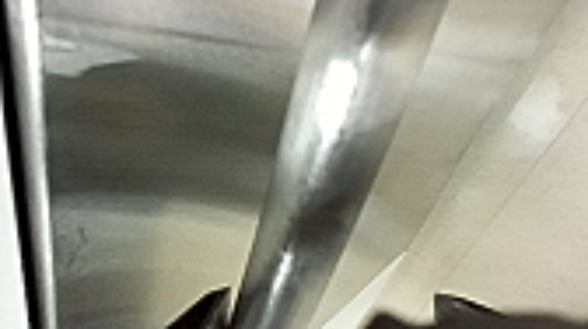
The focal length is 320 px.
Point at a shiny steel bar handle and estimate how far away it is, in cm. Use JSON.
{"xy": [369, 33], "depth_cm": 7.3}
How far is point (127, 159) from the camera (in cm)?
14.5
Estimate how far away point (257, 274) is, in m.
0.091
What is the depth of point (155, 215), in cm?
17.4
